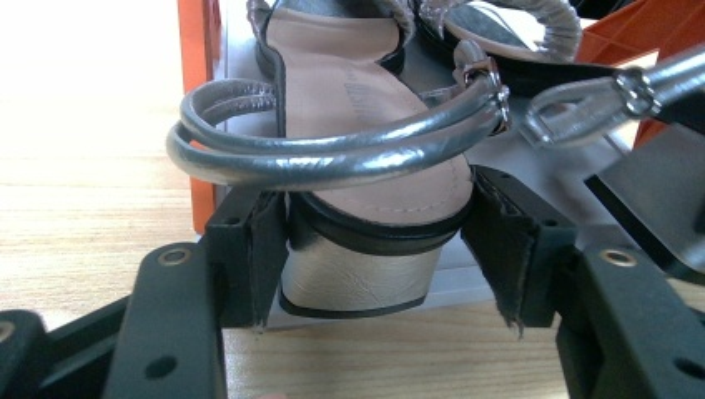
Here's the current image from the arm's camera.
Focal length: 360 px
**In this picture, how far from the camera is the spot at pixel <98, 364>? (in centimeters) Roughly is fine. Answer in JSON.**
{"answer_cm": 6}

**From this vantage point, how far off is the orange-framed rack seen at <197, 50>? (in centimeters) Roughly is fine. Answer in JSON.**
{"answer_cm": 11}

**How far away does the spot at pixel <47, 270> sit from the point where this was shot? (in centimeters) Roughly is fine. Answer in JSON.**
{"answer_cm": 12}

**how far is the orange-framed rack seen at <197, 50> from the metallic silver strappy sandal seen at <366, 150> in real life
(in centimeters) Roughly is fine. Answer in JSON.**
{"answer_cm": 7}

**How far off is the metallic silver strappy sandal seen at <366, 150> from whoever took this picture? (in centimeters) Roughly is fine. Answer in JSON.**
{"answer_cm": 7}

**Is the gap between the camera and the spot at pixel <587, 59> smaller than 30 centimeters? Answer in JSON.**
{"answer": true}

